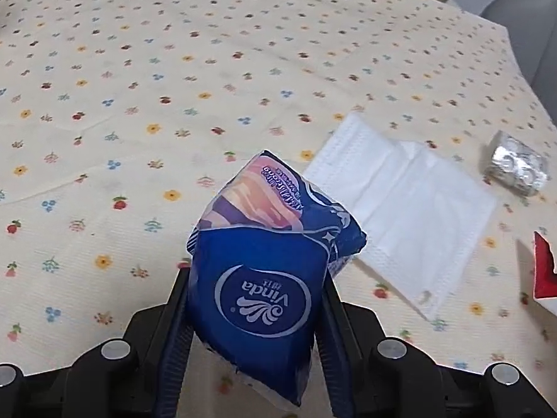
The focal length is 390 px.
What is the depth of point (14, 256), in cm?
15.4
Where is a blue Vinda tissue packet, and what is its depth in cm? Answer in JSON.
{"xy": [267, 241], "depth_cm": 10.8}
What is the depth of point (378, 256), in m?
0.17
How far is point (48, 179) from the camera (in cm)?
18.7
